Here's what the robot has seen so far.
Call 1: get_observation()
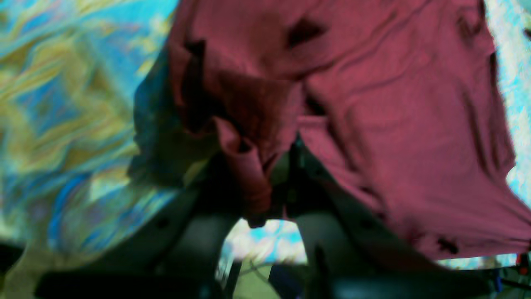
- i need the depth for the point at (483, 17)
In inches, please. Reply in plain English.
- The point at (483, 17) is at a depth of 14.8 inches.
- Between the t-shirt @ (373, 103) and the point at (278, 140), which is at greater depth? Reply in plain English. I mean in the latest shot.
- In terms of distance to the camera, between the t-shirt @ (373, 103) and the point at (278, 140) the larger belongs to the t-shirt @ (373, 103).
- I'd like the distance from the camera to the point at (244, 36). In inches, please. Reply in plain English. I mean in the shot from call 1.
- The camera is separated from the point at (244, 36) by 7.1 inches.
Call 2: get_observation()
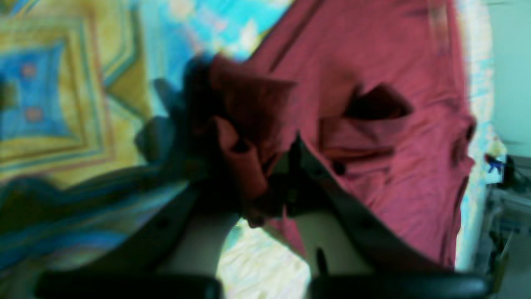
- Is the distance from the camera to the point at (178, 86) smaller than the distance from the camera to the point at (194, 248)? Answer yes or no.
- No
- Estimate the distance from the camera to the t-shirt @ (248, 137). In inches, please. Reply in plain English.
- In this image, the depth of the t-shirt @ (248, 137) is roughly 3.6 inches.
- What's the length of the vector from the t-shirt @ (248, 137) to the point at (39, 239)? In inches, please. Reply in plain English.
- Straight-line distance, the t-shirt @ (248, 137) to the point at (39, 239): 3.0 inches.
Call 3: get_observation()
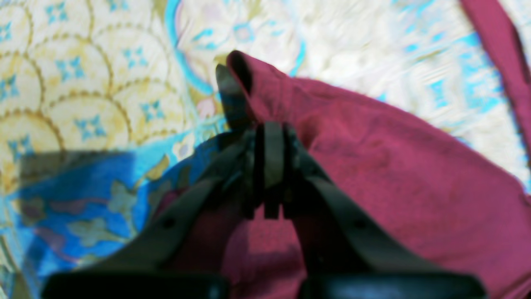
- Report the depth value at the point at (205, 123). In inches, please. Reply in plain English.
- In camera coordinates, the point at (205, 123) has a depth of 5.0 inches.
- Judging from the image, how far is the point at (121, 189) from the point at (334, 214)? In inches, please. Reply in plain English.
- The estimated distance from the point at (334, 214) to the point at (121, 189) is 4.0 inches.
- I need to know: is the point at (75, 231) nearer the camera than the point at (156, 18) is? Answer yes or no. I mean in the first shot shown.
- Yes
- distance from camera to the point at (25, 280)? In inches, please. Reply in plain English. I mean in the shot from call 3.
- The point at (25, 280) sits 3.7 inches from the camera.
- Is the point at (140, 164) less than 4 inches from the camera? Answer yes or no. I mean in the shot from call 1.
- No
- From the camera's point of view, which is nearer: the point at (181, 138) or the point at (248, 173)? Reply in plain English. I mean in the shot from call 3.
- The point at (181, 138) and the point at (248, 173) differ in depth, and the closer of them is the point at (248, 173).
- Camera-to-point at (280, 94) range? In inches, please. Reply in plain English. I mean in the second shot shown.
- Along the camera's viewing axis, the point at (280, 94) is 3.4 inches out.
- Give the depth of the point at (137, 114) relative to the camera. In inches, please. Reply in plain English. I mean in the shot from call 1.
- Measured from the camera, the point at (137, 114) is 6.2 inches away.
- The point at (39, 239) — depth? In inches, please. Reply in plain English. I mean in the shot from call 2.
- From where the picture was taken, the point at (39, 239) is about 2.7 inches away.
